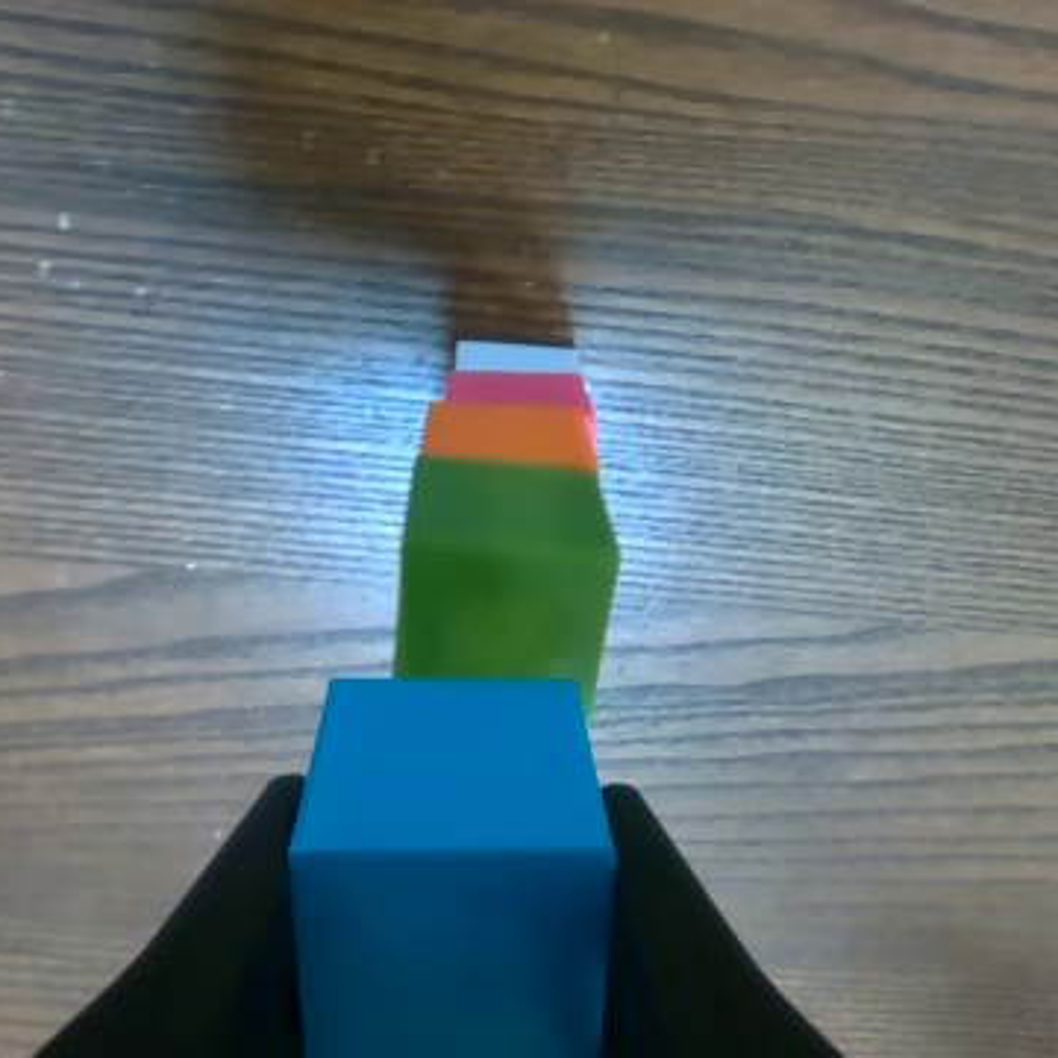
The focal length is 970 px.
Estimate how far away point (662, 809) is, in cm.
26.2
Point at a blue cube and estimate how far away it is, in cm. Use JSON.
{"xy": [451, 839], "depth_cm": 7.5}
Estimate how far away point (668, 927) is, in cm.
6.8
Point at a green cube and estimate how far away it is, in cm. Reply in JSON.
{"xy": [509, 545], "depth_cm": 11.8}
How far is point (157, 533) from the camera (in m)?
0.23
